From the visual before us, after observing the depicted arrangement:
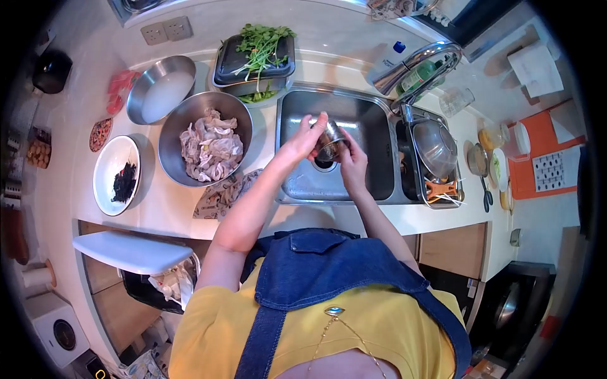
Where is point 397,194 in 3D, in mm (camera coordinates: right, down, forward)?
(330, 15, 582)

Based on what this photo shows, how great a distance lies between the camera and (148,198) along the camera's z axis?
1.439 ft

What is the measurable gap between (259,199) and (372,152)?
0.57 m

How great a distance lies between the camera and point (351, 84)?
22.58 inches

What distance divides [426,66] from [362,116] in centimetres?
34.6

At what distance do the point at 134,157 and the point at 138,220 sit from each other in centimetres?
19.4

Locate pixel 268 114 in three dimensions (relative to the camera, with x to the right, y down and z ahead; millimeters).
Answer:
(-82, -220, 525)

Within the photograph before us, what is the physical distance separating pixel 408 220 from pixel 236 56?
0.71 m

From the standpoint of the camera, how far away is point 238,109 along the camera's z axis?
1.520 feet

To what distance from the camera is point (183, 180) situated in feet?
1.35

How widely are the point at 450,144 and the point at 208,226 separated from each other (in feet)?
2.80

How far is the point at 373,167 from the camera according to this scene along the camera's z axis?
0.72 m

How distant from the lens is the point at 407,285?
0.21 meters

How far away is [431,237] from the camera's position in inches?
44.83

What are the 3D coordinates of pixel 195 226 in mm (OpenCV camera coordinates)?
(-269, 96, 456)

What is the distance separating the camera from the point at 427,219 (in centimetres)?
55.9

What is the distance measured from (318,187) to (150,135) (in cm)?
64.0

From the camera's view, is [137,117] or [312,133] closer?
[312,133]

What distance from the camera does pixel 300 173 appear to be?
0.74 meters
